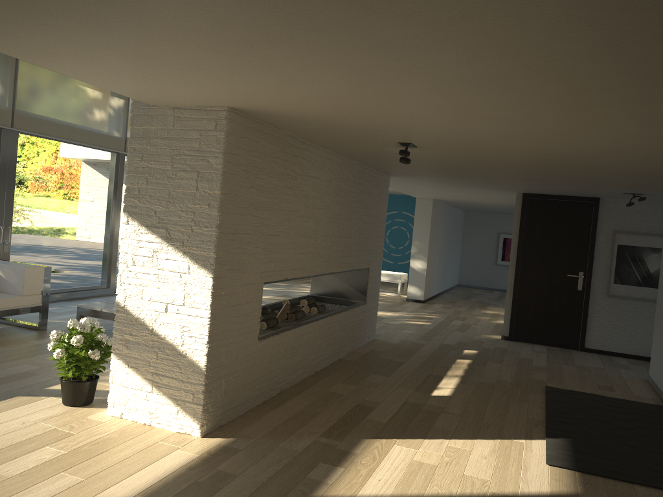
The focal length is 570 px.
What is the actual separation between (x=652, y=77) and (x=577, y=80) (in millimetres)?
247

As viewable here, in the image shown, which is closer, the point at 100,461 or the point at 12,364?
the point at 100,461

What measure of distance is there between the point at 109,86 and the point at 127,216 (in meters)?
0.85

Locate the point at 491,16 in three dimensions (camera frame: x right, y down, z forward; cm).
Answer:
(45, -63, 162)

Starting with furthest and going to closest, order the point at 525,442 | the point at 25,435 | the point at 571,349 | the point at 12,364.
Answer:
the point at 571,349 > the point at 12,364 > the point at 525,442 > the point at 25,435

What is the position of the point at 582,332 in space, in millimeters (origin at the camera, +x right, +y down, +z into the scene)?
(3164, 1150, 7240)

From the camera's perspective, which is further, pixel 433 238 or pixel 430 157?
pixel 433 238

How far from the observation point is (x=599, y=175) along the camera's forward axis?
4.98m

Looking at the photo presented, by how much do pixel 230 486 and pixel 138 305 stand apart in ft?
4.24

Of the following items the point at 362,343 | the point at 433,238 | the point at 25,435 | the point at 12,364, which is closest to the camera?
the point at 25,435

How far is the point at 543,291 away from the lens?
24.4ft

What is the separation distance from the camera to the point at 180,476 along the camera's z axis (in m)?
2.88

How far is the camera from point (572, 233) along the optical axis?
7327 mm

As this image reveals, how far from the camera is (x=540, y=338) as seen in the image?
7461 mm

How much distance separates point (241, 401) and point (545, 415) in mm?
2364

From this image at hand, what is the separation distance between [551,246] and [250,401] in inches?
196

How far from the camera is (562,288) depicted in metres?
7.37

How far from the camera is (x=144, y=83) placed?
2.90 metres

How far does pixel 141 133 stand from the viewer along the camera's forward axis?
354 centimetres

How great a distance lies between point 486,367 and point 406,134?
3134mm

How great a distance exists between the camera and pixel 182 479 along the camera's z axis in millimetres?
2845

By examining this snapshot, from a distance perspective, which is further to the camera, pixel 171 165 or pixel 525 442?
pixel 525 442

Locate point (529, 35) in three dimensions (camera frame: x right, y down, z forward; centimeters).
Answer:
(60, -62, 174)
